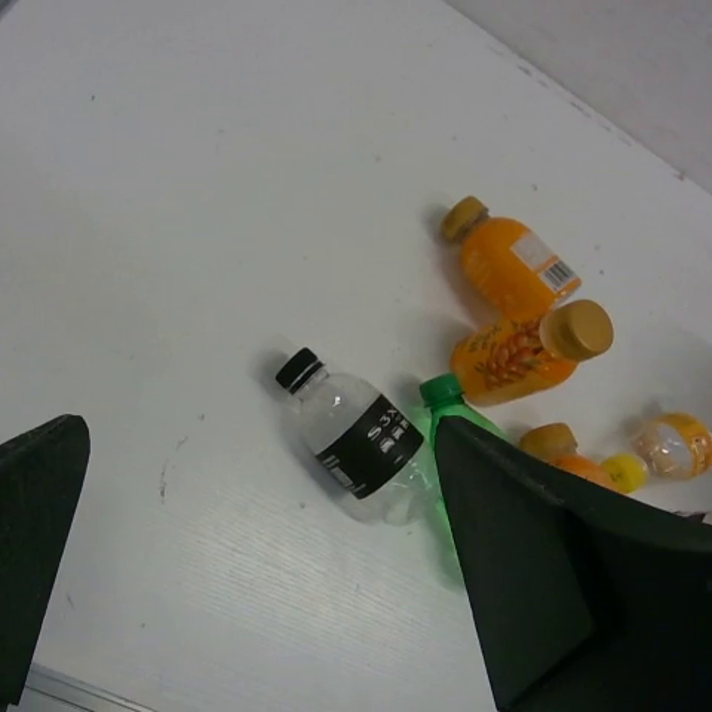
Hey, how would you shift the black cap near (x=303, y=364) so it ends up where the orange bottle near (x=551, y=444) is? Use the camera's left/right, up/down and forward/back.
7.7 inches right / 2.5 inches down / 2.3 inches forward.
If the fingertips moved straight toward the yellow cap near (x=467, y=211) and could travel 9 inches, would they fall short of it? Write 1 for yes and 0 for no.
1
